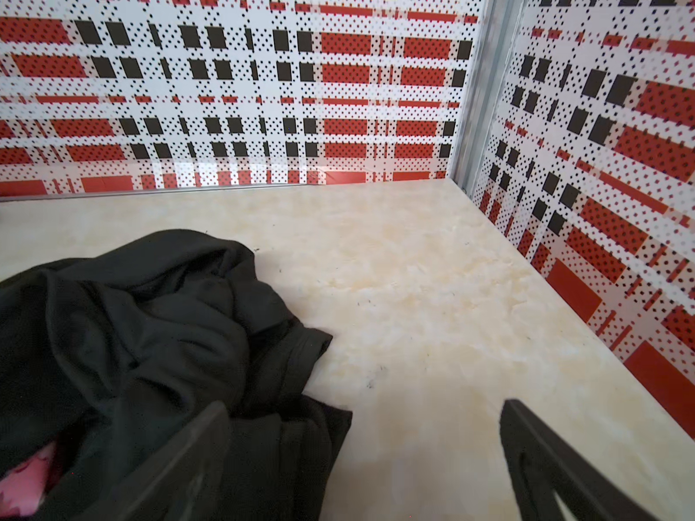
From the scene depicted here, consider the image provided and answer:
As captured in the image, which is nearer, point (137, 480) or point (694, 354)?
point (137, 480)

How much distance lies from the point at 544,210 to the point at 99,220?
21.38 inches

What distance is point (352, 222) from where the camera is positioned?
371mm

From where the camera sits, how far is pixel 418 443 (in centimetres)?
18.3

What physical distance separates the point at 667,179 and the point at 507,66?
10.20 inches

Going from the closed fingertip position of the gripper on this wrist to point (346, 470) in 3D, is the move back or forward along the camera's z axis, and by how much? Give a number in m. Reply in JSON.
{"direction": "forward", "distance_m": 0.078}

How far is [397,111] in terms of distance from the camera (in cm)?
44.6

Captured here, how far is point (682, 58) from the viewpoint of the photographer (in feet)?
0.667

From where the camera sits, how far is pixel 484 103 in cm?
41.5

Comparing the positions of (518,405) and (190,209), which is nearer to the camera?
(518,405)

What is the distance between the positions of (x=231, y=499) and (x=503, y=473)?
0.150 m

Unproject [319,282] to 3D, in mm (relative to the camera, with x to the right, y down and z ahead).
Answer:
(-26, 20, 290)

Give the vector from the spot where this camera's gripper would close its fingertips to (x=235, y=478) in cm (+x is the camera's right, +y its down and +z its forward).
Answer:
(-5.1, 3.5, 3.0)

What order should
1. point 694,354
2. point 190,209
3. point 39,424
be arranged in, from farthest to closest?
point 190,209 > point 694,354 > point 39,424

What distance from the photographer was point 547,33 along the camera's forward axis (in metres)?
0.319

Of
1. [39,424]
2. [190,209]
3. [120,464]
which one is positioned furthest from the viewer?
[190,209]

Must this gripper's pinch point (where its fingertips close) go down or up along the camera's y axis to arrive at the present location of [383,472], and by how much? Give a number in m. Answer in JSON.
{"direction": "down", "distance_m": 0.067}

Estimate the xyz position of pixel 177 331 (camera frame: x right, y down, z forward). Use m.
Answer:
(-0.087, 0.034, 0.157)

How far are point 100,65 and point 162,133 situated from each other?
89mm

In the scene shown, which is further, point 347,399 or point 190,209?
point 190,209

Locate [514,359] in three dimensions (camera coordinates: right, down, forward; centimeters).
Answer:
(13.3, 7.4, 22.6)

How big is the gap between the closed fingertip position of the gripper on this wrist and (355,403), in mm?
115

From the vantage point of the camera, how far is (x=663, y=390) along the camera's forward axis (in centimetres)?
23.9

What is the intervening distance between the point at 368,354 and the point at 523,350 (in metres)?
0.128

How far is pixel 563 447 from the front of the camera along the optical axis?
0.070 metres

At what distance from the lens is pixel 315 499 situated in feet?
0.459

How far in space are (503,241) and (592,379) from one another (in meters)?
0.170
